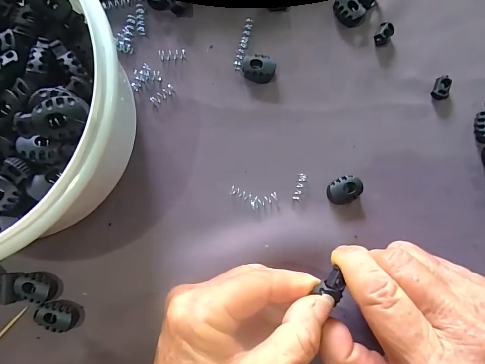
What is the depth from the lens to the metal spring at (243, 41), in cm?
21.5
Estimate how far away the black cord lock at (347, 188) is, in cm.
20.4
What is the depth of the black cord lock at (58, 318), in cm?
19.5
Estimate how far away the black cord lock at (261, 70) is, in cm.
21.1
